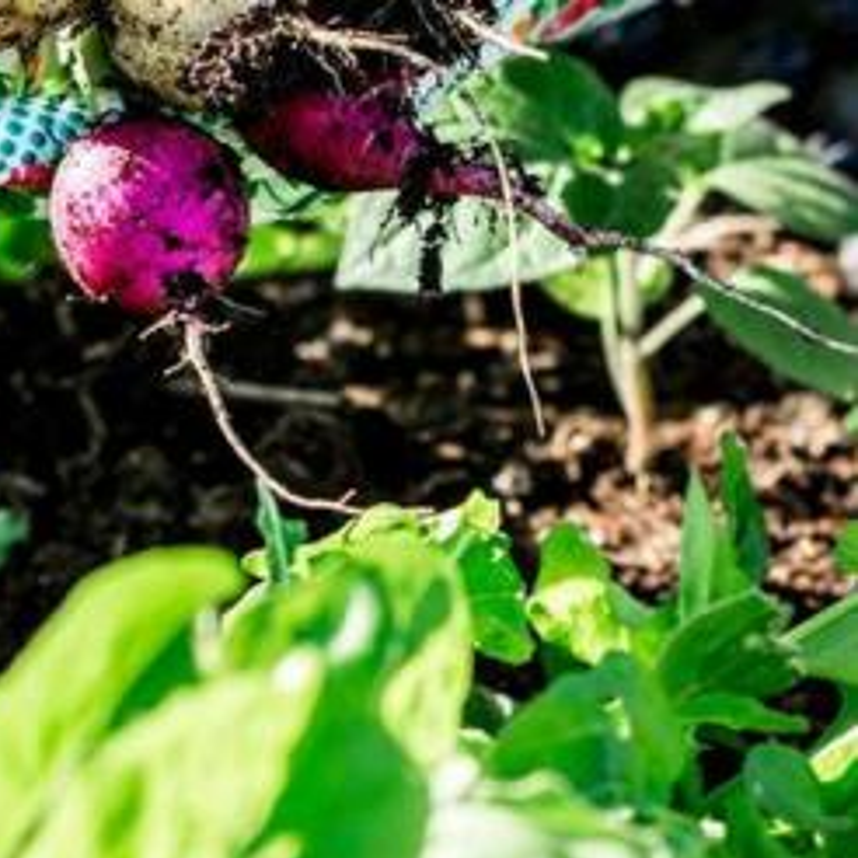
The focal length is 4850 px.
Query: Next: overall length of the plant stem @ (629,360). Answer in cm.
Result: 4.3 cm
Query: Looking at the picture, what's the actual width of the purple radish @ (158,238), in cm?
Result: 3.1 cm
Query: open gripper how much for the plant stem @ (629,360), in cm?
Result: 0.7 cm
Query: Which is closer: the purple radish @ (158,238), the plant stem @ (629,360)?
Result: The purple radish
